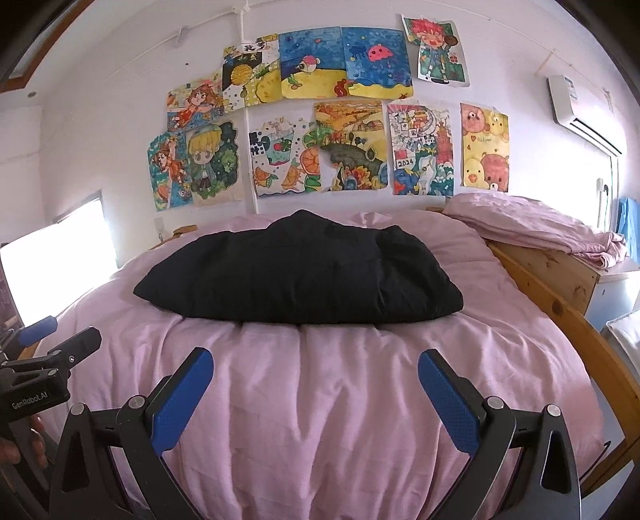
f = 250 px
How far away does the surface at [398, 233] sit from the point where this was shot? It's roughly 17.6 in from the lens.
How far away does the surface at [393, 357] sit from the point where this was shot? It's roughly 10.1 in from the lens.
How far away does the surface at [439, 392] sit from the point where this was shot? It's roughly 3.3 in from the lens.
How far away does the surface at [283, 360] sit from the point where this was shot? It's roughly 10.8 in from the lens.
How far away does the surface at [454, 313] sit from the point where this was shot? It's roughly 11.9 in from the lens.
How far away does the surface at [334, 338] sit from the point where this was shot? It's roughly 12.1 in from the lens.
